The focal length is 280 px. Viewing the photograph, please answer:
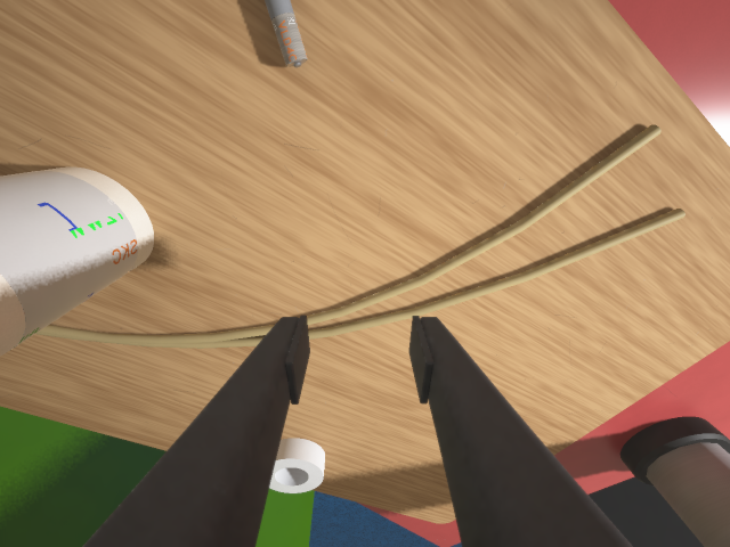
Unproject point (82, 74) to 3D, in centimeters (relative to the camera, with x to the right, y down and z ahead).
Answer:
(-13.4, -9.5, 13.4)

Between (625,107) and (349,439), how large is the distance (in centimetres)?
31.9

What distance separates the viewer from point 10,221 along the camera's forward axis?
10.5 centimetres

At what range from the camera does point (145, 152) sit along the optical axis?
0.150 meters

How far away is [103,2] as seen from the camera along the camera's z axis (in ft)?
0.401

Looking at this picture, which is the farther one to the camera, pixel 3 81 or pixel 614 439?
pixel 614 439

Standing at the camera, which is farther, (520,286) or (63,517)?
(63,517)

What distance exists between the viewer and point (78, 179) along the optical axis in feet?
0.460

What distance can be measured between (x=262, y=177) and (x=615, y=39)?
0.620 ft

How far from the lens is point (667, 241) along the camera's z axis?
187 millimetres

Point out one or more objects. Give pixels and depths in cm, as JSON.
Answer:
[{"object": "battery", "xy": [286, 32], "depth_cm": 12.1}]

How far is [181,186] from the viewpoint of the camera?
15.9 cm

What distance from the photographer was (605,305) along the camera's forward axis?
0.691ft

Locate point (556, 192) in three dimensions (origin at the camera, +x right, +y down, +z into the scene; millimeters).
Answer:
(115, -49, 169)

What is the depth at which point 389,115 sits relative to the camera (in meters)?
0.147

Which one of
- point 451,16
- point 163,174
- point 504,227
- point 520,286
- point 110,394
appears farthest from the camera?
point 110,394

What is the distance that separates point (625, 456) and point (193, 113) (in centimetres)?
48.3

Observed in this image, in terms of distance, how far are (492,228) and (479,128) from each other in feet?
0.196
